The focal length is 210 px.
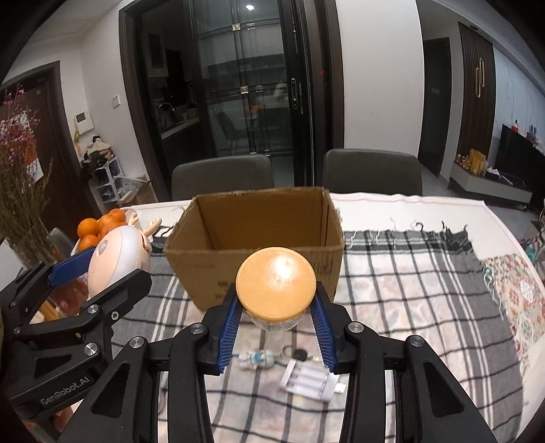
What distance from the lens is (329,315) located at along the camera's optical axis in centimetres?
8.7

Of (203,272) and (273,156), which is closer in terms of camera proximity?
(203,272)

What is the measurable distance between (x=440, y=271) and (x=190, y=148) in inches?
97.09

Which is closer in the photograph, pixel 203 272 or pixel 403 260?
pixel 203 272

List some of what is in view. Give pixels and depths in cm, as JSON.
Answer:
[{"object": "counter", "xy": [391, 204], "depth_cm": 55.1}]

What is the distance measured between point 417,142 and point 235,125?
135.1 centimetres

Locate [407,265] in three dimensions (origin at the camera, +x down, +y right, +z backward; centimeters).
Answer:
(6.6, 27.8, -37.6)

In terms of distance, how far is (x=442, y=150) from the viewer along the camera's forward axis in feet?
6.670

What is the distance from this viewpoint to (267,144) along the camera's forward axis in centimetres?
146.6

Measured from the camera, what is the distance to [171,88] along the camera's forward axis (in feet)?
7.316

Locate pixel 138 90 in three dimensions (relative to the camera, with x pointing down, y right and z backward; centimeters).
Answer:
(-115.2, -109.1, -110.4)

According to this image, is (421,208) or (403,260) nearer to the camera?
(403,260)

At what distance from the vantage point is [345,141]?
125.9 centimetres

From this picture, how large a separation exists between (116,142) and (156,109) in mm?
1036

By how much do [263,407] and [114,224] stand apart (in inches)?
20.07

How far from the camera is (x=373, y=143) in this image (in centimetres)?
123.8

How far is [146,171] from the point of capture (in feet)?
4.991

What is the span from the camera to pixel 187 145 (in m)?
2.057
